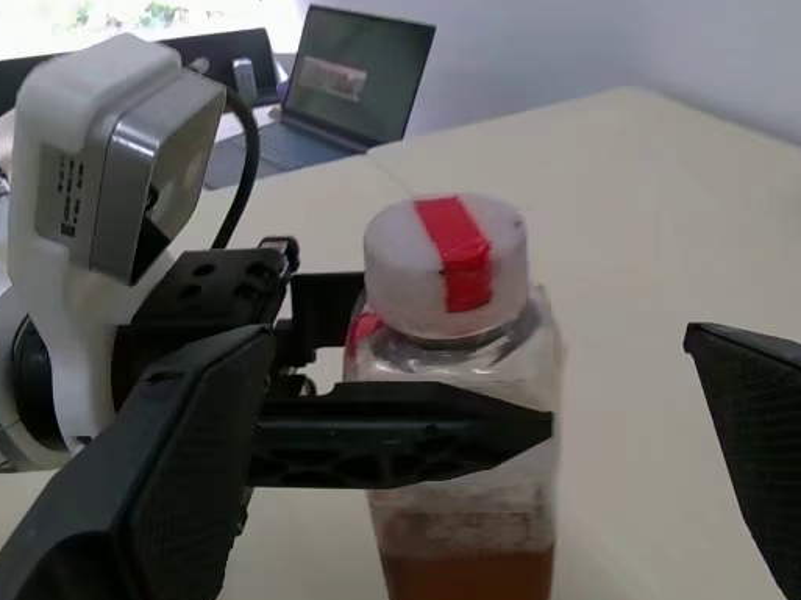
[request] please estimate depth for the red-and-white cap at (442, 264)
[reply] 12.1 cm
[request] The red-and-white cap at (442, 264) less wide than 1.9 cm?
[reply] No
